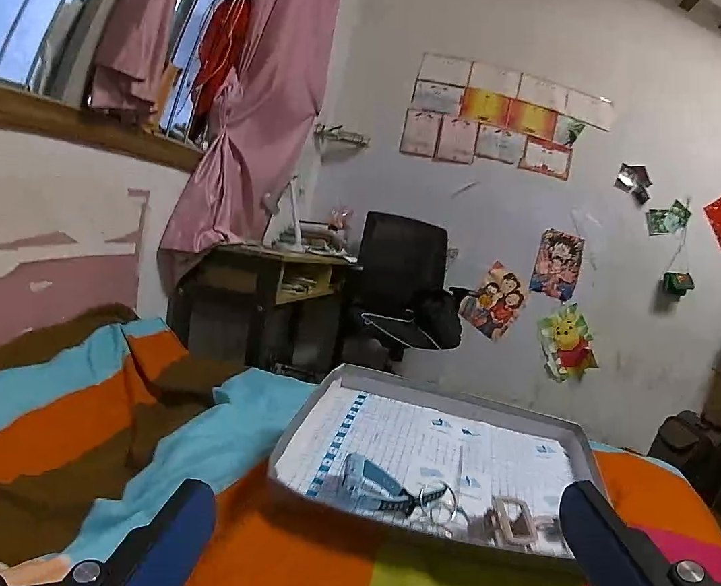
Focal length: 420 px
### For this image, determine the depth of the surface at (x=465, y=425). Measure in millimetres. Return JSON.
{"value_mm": 506}

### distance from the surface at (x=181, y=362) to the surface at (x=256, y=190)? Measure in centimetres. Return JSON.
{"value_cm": 91.8}

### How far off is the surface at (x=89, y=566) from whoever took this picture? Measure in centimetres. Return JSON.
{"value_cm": 5.7}

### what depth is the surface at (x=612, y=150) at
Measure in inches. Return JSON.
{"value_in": 77.2}

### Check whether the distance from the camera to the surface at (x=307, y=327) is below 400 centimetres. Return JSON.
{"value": true}

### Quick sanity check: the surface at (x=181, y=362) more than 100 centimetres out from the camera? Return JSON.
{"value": false}

